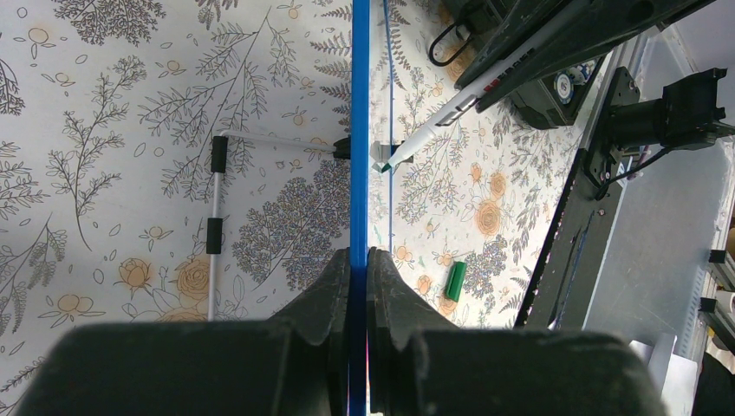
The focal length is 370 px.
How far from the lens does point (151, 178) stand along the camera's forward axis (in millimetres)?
254

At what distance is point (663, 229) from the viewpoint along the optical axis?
668 millimetres

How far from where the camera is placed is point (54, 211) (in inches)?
8.92

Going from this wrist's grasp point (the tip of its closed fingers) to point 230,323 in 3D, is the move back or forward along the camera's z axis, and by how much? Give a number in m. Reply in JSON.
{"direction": "back", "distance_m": 0.114}

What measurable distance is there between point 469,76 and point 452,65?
0.764 ft

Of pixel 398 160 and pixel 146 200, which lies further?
pixel 146 200

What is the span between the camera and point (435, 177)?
1.271 ft

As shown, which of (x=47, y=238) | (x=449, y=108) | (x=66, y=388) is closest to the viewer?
(x=66, y=388)

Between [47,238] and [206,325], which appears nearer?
[206,325]

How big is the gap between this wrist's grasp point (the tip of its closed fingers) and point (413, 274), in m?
0.23

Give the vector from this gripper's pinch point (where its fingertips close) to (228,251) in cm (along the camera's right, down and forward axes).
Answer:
(-10.4, 1.1, 13.1)

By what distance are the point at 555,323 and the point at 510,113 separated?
0.28 m

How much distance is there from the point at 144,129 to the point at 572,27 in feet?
0.85

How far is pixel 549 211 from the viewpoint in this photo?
491 mm

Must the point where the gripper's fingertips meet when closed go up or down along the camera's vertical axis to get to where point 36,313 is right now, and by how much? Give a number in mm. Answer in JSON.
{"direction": "down", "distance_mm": 42}

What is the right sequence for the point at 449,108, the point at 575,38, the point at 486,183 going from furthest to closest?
the point at 486,183 → the point at 449,108 → the point at 575,38

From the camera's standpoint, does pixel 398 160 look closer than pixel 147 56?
Yes

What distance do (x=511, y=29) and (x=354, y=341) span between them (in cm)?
15.0

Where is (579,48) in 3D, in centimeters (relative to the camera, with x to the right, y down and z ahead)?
(8.8, -6.8, 15.5)

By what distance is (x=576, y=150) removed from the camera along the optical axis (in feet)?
1.72

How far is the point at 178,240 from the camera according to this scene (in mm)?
263

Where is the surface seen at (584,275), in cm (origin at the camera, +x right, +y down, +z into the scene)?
(30.8, 9.0, 52.9)

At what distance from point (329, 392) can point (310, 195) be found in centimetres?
25.9

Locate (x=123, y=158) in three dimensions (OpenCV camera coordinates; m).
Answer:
(-0.163, -0.036, 0.245)

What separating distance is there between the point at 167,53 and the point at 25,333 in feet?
0.65

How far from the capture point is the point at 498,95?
18.5 centimetres

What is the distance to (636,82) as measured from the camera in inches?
24.23
